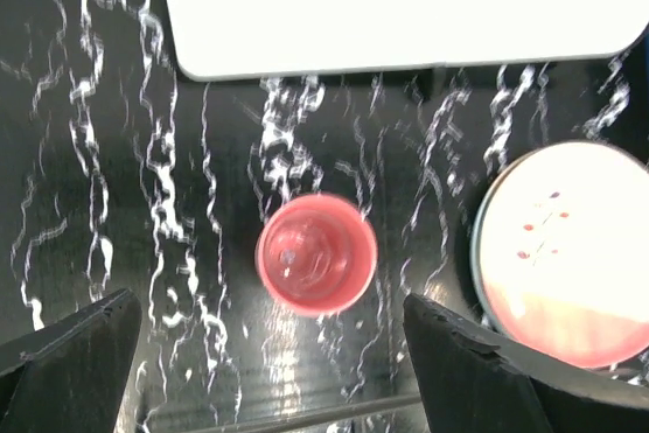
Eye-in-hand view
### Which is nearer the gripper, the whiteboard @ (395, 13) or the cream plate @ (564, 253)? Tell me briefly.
The whiteboard is nearer.

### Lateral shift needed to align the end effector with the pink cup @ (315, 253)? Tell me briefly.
It comes to 2.9 cm to the right.

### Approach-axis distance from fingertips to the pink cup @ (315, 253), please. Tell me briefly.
About 14.4 cm, forward only.

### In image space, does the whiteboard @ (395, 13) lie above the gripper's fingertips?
Yes.

